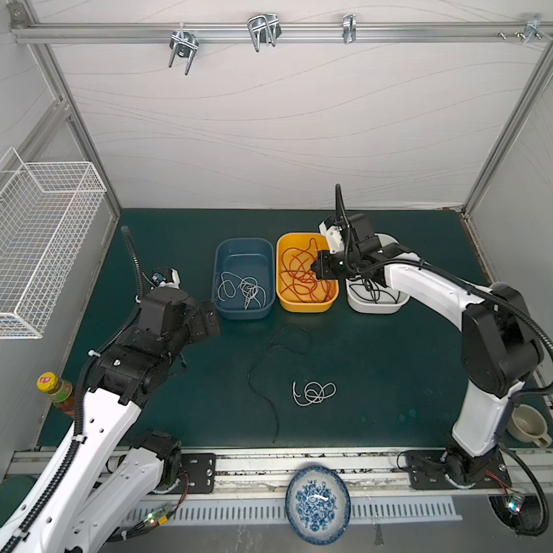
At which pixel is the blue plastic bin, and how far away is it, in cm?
(243, 273), 106.2 cm
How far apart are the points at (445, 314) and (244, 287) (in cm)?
57.6
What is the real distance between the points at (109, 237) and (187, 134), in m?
0.442
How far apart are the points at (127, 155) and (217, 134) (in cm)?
28.8
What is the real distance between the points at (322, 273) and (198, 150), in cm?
54.6
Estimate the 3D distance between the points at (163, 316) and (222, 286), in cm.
48.9
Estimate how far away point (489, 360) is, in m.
0.491
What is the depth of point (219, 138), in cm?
104.7
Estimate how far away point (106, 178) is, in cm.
114.4
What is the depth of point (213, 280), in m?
0.982
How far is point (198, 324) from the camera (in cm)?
66.8
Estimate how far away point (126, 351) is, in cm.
52.1
